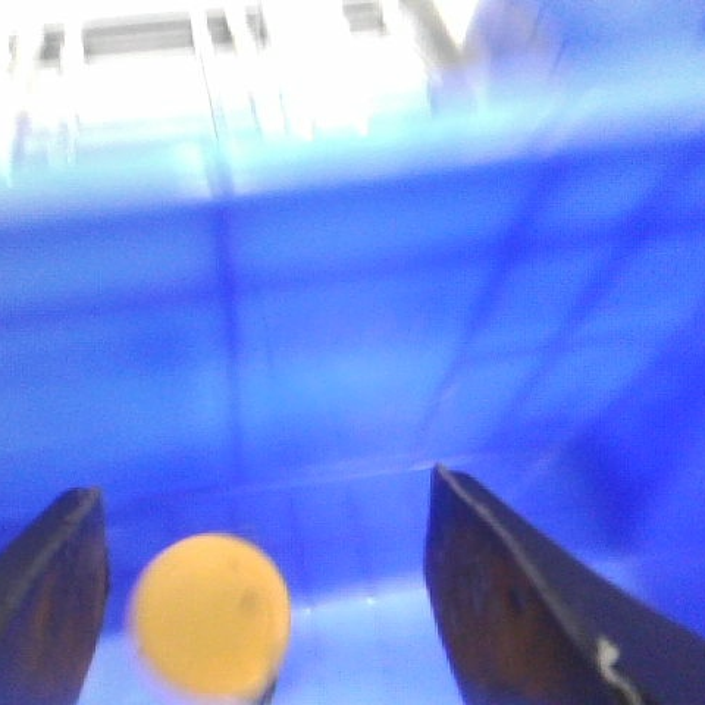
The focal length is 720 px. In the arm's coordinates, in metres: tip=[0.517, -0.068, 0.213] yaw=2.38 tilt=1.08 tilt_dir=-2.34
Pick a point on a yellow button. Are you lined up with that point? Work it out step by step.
Yellow button: at (212, 605)
Going straight down, the gripper lands at: (268, 682)
Gap right in the image ≈ -0.014 m
Gap up in the image ≈ 0.017 m
Image right, in the arm's axes = (cos(yaw), sin(yaw)) = (cos(2.38), sin(2.38)) = (-0.724, 0.690)
Image up, in the arm's axes = (-sin(yaw), cos(yaw)) = (-0.690, -0.724)
Move = gap right × image right + gap up × image up = -0.014 × (-0.724, 0.690) + 0.017 × (-0.690, -0.724) = (-0.002, -0.022) m
Goal = tip + move = (0.517, -0.068) + (-0.002, -0.022) = (0.515, -0.090) m
Distance to move = √((-0.002)² + (-0.022)²) = 0.022 m
Lined up (within 0.02 m)? 0.022 ≥ 0.02, so no
